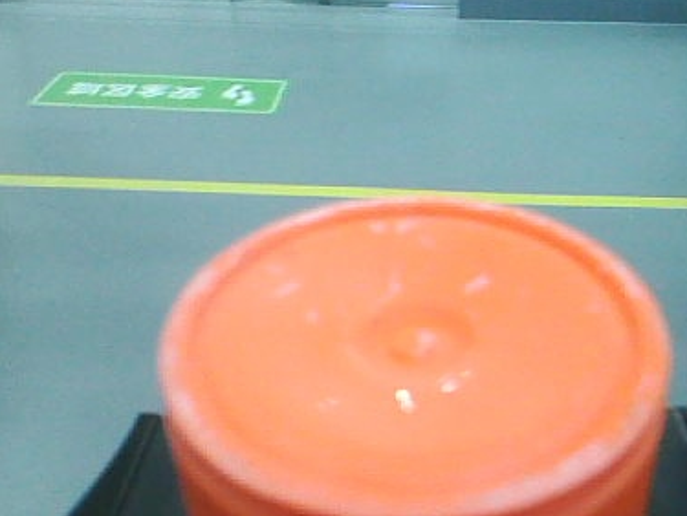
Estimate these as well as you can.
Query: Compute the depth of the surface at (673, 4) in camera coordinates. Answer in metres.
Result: Maybe 3.43 meters.
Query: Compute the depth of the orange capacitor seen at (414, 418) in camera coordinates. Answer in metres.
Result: Maybe 0.08 meters.
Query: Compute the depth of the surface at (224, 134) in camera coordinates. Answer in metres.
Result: Maybe 2.74 meters.
